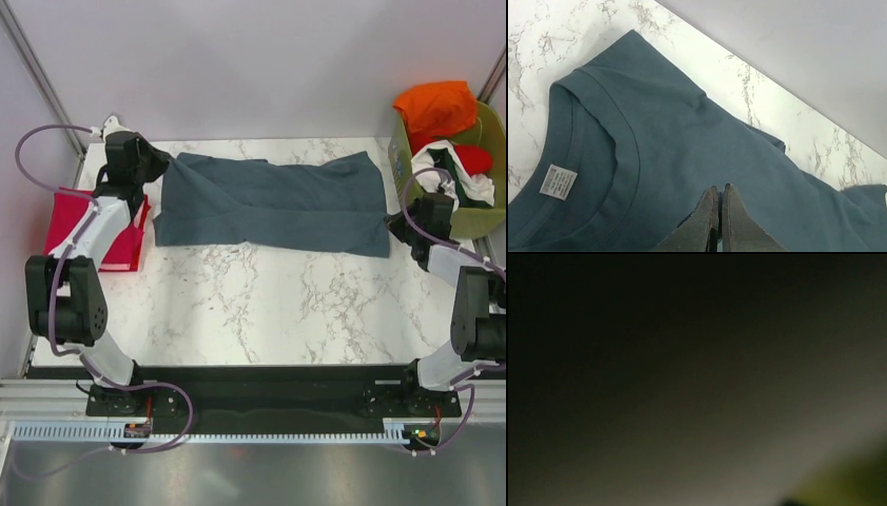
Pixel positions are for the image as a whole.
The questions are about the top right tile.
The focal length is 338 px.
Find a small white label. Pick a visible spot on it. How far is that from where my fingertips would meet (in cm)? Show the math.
Where the fingertips would meet: pixel (720, 196), depth: about 14.9 cm
Small white label: pixel (559, 180), depth: about 29.7 cm
Ahead = object depth - fingertip depth = 29.7 - 14.9 = 14.8 cm
Right of the fingertips: about -14.5 cm
Down from the fingertips: about 0.5 cm
Distance = sqrt(ahead^2 + right^2 + down^2) = sqrt(14.8^2 + (-14.5)^2 + 0.5^2) = 20.7 cm
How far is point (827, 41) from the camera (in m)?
0.418
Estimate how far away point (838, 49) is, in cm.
42.7
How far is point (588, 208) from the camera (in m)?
0.311
